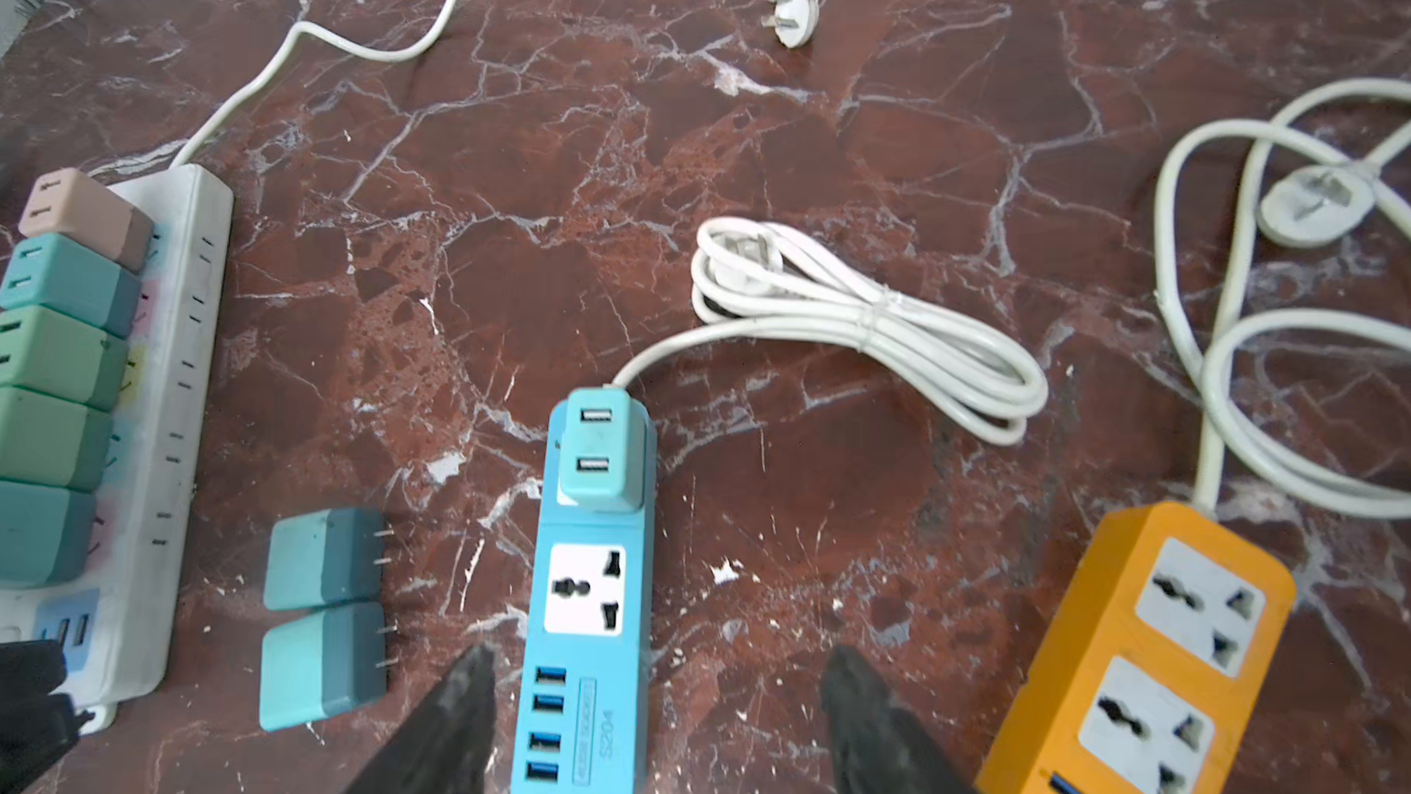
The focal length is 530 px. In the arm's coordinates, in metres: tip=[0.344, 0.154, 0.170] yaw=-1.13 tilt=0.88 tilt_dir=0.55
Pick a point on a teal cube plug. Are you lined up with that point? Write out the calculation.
Teal cube plug: pixel (326, 545)
Where the gripper would land if lowered vertically: (704, 637)
Offset right in the picture ≈ -0.178 m
Offset up in the picture ≈ 0.037 m
Picture right, in the arm's axes = (cos(yaw), sin(yaw)) = (cos(-1.13), sin(-1.13)) = (0.427, -0.904)
Picture up, in the arm's axes = (-sin(yaw), cos(yaw)) = (0.904, 0.427)
Move = offset right × picture right + offset up × picture up = -0.178 × (0.427, -0.904) + 0.037 × (0.904, 0.427) = (-0.043, 0.177) m
New position = tip + move = (0.344, 0.154) + (-0.043, 0.177) = (0.301, 0.331) m
Distance to move = √((-0.043)² + 0.177²) = 0.182 m
Lined up (within 0.02 m)? 0.182 ≥ 0.02, so no
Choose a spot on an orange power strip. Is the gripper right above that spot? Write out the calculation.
Orange power strip: pixel (1119, 739)
Where the gripper would land if lowered vertically: (704, 637)
Offset right in the picture ≈ 0.149 m
Offset up in the picture ≈ -0.028 m
Picture right, in the arm's axes = (cos(yaw), sin(yaw)) = (cos(-1.13), sin(-1.13)) = (0.427, -0.904)
Picture up, in the arm's axes = (-sin(yaw), cos(yaw)) = (0.904, 0.427)
Move = offset right × picture right + offset up × picture up = 0.149 × (0.427, -0.904) + (-0.028) × (0.904, 0.427) = (0.038, -0.147) m
New position = tip + move = (0.344, 0.154) + (0.038, -0.147) = (0.382, 0.007) m
Distance to move = √(0.038² + (-0.147)²) = 0.152 m
Lined up (within 0.02 m)? 0.152 ≥ 0.02, so no
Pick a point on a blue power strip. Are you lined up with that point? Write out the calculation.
Blue power strip: pixel (586, 668)
Where the gripper would land if lowered vertically: (704, 637)
Offset right in the picture ≈ -0.047 m
Offset up in the picture ≈ -0.010 m
Picture right, in the arm's axes = (cos(yaw), sin(yaw)) = (cos(-1.13), sin(-1.13)) = (0.427, -0.904)
Picture up, in the arm's axes = (-sin(yaw), cos(yaw)) = (0.904, 0.427)
Move = offset right × picture right + offset up × picture up = -0.047 × (0.427, -0.904) + (-0.010) × (0.904, 0.427) = (-0.029, 0.038) m
New position = tip + move = (0.344, 0.154) + (-0.029, 0.038) = (0.315, 0.192) m
Distance to move = √((-0.029)² + 0.038²) = 0.048 m
Lined up (within 0.02 m)? 0.048 ≥ 0.02, so no
